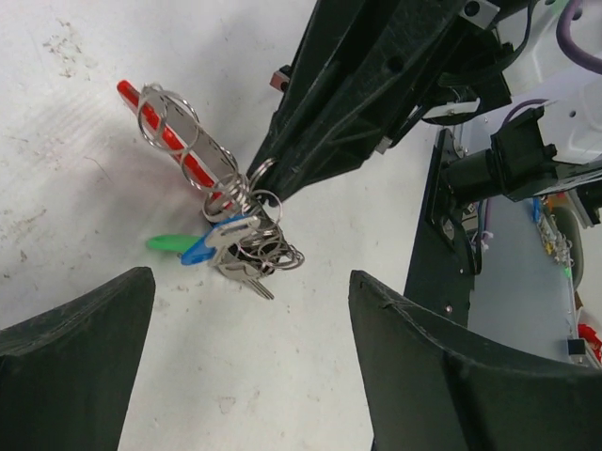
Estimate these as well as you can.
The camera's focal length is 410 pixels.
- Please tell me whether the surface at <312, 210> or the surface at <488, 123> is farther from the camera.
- The surface at <488, 123>.
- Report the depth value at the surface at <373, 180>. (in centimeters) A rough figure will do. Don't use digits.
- Forty-four centimetres.
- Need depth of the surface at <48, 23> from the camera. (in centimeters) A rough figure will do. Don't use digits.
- Twenty-two centimetres.
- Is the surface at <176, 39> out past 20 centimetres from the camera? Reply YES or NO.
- YES.
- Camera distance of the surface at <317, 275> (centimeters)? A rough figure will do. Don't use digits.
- Thirty-three centimetres.
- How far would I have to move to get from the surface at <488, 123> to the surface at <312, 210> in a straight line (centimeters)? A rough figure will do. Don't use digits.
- Fifty-eight centimetres.
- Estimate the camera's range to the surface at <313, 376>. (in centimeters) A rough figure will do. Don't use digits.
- Thirty centimetres.
